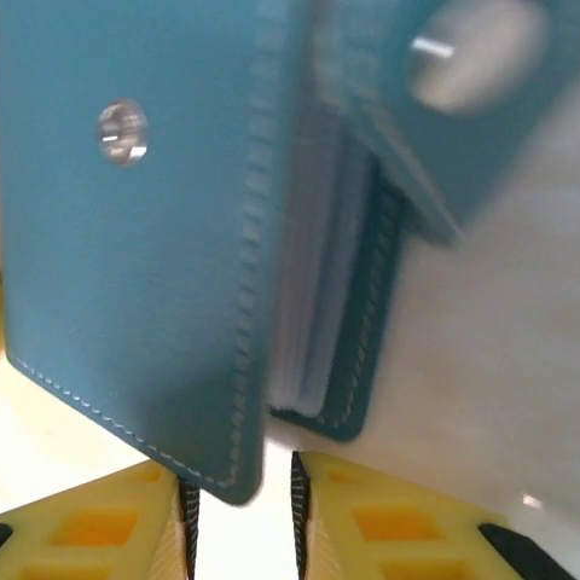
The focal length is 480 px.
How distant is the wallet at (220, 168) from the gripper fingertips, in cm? 6.2 cm
